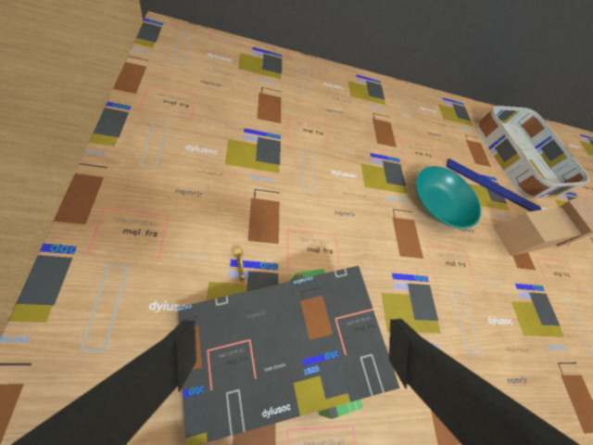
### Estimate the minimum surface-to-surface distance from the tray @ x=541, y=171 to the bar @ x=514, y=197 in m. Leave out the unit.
0.013

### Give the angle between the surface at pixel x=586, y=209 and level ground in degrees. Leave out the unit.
29

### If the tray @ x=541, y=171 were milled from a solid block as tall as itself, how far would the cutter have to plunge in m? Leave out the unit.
0.041

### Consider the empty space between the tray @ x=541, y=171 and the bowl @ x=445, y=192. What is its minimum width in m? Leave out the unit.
0.145

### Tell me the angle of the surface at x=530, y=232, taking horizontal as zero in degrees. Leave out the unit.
90

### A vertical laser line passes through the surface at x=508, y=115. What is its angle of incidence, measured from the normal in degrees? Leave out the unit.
90

